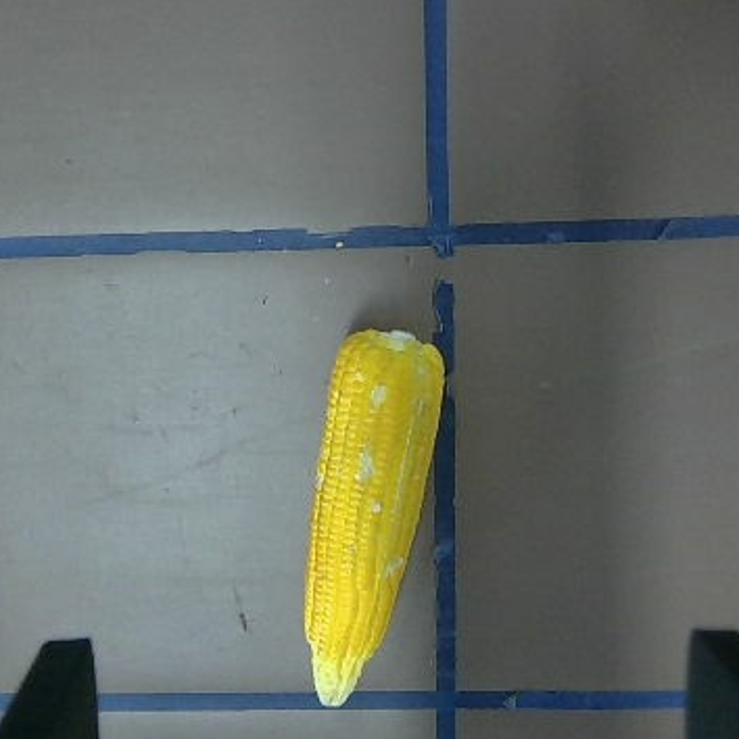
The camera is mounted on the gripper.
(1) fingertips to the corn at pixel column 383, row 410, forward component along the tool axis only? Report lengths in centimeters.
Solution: Roughly 26.6 centimeters.
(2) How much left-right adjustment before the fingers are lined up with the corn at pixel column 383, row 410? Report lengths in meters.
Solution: Best guess: 0.020 meters right.
